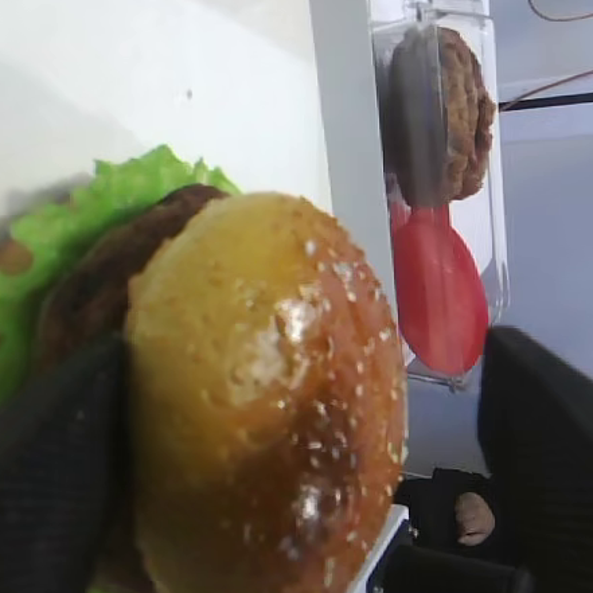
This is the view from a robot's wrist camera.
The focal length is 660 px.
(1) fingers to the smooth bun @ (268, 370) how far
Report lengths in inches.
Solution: 0.9
